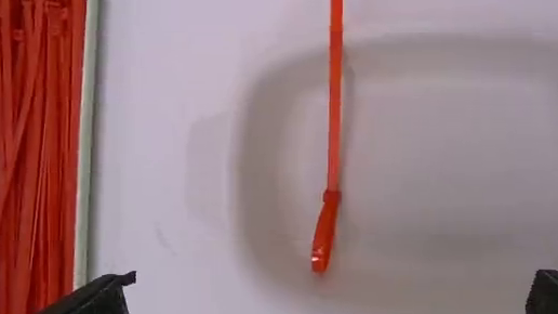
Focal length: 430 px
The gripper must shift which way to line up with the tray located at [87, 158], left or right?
left
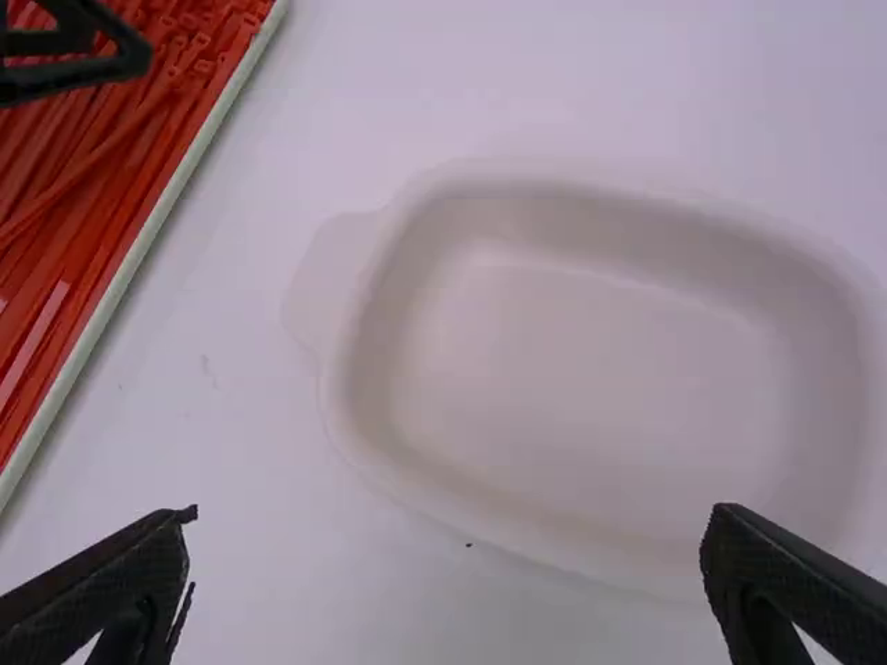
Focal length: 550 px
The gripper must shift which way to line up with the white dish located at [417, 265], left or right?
left
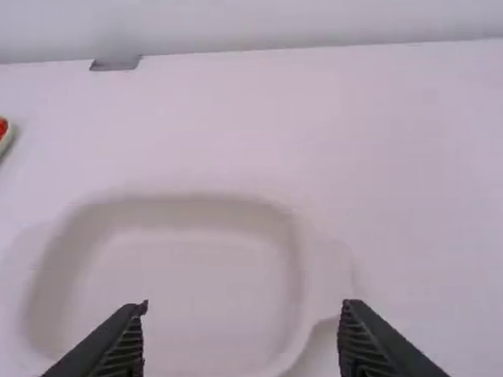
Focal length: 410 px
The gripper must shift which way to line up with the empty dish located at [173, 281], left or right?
left
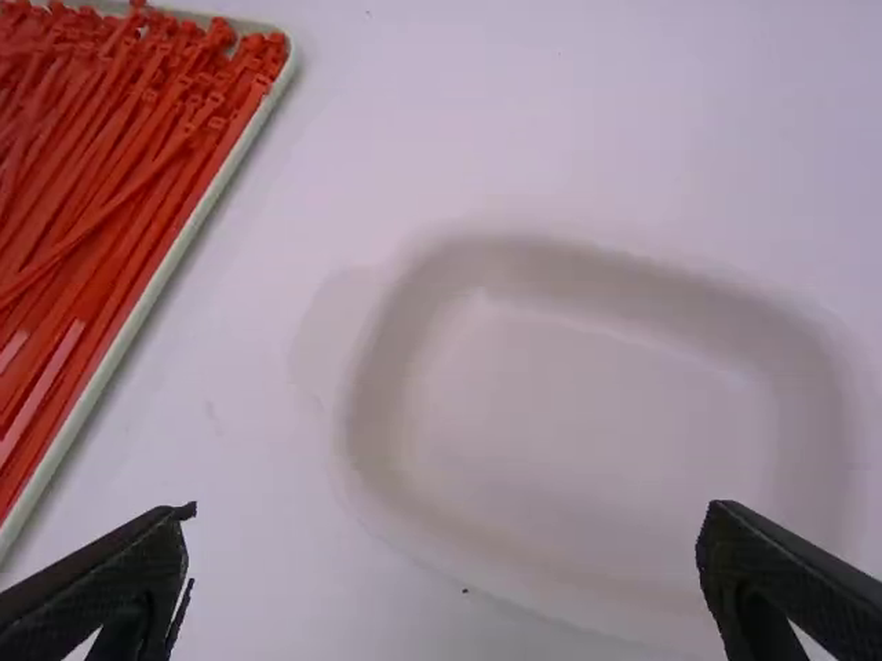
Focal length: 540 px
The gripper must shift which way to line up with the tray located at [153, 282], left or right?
left
